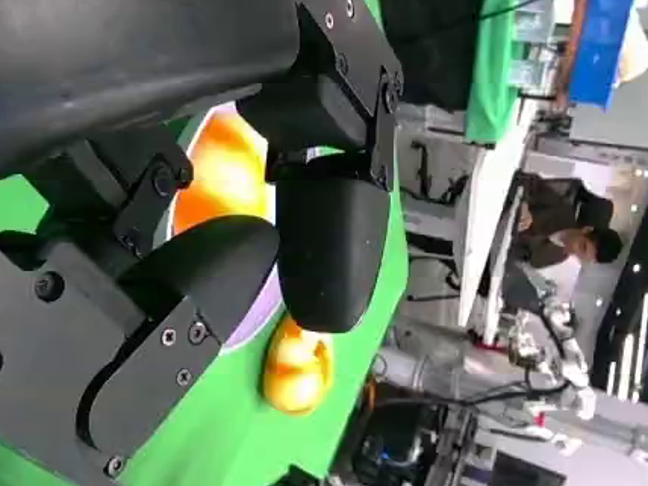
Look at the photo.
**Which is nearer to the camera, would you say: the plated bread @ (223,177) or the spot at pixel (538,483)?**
Pretty sure it's the plated bread @ (223,177).

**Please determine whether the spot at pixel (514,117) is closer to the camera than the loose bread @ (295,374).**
no

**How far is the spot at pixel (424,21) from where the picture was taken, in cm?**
It's about 95.1 centimetres away.

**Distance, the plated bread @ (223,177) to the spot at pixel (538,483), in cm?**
Best guess: 353.6 centimetres.

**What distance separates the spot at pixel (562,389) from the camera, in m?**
Close to 2.606 metres.

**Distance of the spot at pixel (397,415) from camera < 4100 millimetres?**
yes

